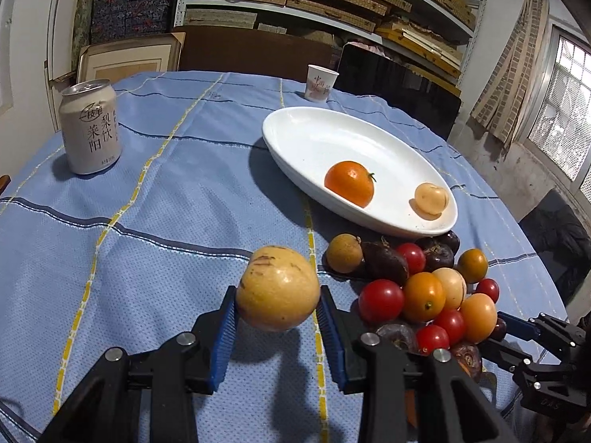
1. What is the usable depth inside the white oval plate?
3cm
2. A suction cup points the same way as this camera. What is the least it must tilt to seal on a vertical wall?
41°
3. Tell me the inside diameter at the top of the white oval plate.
25cm
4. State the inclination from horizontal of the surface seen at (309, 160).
1°
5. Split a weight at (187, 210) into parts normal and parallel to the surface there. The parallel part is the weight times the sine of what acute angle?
0°
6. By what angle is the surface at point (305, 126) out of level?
30°
